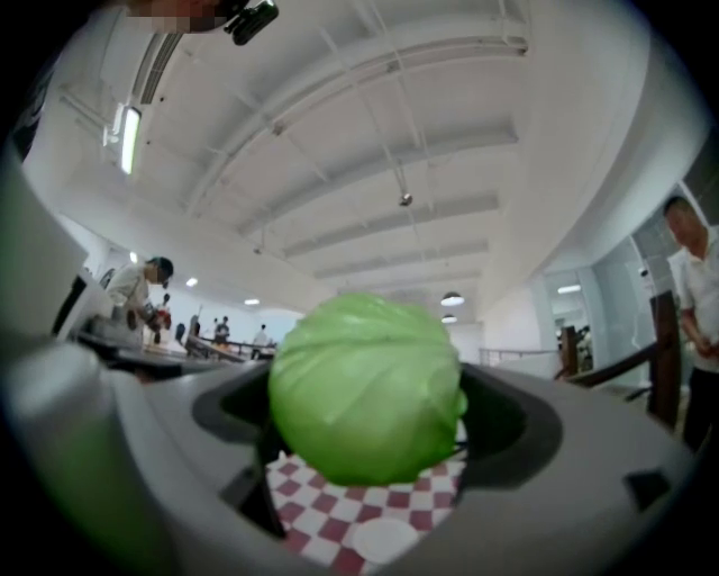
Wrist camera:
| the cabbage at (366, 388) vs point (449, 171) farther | point (449, 171) |
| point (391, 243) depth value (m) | 4.08 |
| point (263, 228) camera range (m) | 3.29 |
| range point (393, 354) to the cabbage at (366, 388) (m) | 0.02 |
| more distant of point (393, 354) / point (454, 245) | point (454, 245) |
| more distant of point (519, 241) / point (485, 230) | point (485, 230) |
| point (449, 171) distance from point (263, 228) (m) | 3.76 |
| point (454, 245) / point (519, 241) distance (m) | 1.72 |
